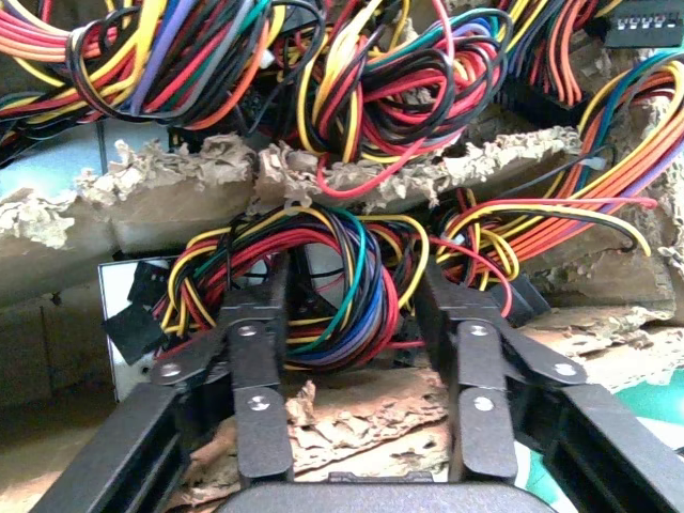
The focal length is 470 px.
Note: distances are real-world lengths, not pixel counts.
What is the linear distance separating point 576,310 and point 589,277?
1.5 centimetres

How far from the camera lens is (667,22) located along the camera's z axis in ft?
0.530

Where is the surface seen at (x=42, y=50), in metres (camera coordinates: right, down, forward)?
(-0.073, -0.050, 0.111)

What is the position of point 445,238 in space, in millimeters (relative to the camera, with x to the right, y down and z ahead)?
(40, -7, 182)

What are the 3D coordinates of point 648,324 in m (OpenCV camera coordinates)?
(0.116, 0.026, 0.180)

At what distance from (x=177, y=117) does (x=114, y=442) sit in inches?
2.80

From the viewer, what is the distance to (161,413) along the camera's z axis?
0.264ft

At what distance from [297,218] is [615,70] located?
13.6cm

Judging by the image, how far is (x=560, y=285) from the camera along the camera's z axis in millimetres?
212

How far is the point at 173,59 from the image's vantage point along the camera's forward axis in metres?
0.097

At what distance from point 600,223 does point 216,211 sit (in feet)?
0.436

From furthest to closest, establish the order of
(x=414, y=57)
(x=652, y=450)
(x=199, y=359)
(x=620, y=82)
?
(x=620, y=82) → (x=414, y=57) → (x=199, y=359) → (x=652, y=450)

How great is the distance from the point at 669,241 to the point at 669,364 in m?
0.047

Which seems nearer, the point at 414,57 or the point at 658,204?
the point at 414,57

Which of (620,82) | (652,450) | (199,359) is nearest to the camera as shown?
(652,450)

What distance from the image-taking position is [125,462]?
70 millimetres

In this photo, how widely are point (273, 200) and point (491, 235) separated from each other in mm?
89

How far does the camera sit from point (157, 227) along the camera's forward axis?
13.9 cm

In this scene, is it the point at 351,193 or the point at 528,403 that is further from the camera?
the point at 351,193

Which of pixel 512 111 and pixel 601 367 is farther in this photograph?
pixel 512 111

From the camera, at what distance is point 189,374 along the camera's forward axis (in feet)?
0.299

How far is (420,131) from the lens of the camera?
0.437 ft

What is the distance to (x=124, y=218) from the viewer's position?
0.125 meters
